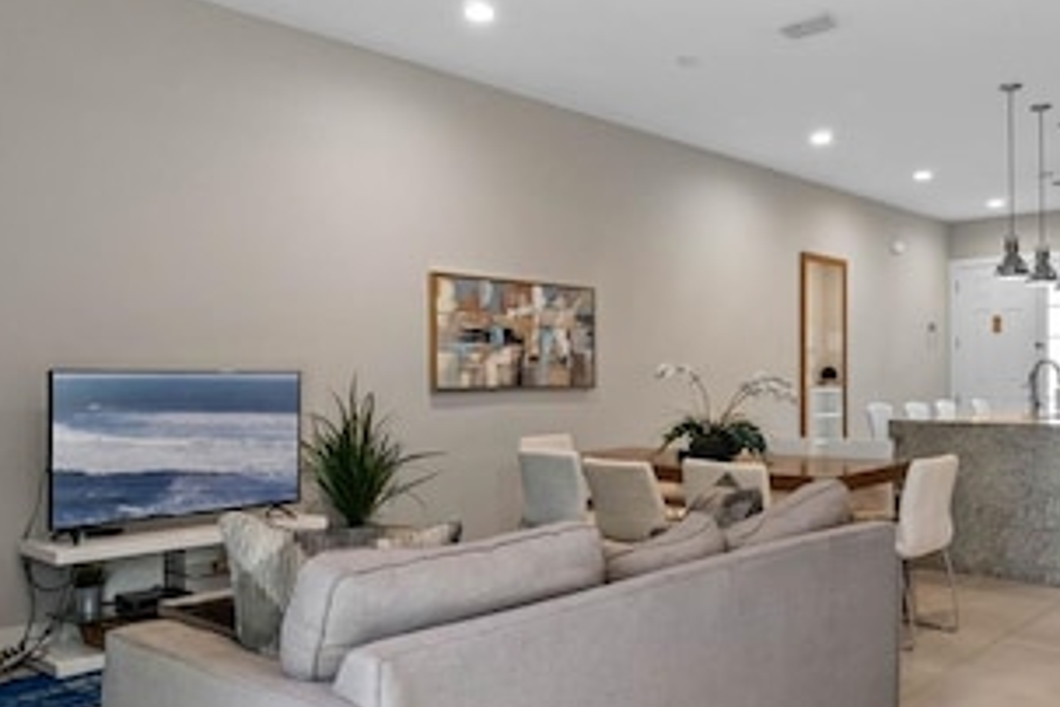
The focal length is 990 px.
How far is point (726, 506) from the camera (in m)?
2.897
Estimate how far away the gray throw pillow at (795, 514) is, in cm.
281.4
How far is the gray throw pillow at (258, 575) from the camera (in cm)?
210.4
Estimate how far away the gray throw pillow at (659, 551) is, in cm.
240.4
